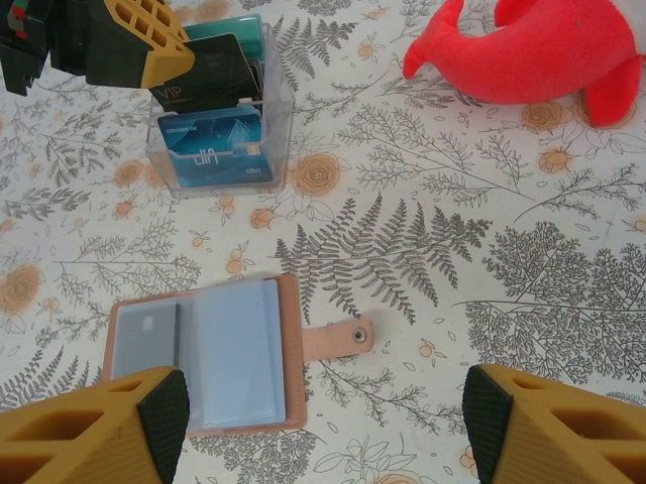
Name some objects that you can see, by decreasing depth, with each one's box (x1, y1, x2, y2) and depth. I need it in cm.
1. clear plastic card holder: [145, 24, 295, 199], 31.7 cm
2. blue card: [157, 106, 273, 188], 31.7 cm
3. black VIP card: [150, 34, 260, 113], 29.8 cm
4. red plush toy: [403, 0, 646, 127], 25.3 cm

